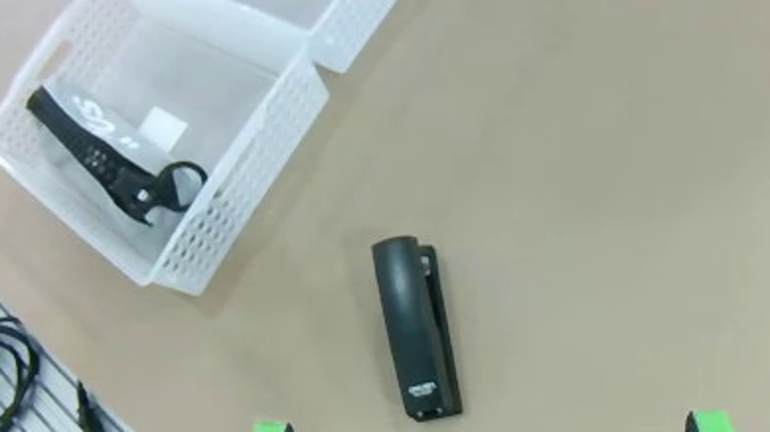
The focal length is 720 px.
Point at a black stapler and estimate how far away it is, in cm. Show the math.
Location: (415, 328)
Opposite edges: (401, 238), (432, 418)
Size in pixels = sqrt((432 - 401)^2 + (418 - 238)^2) = 183 px
True size: about 11.6 cm
Depth = focal length * true size / size in pixels = 720 * 11.6 / 183 = 45.6 cm
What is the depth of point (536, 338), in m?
0.47
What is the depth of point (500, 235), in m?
0.50
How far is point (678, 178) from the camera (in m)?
0.48
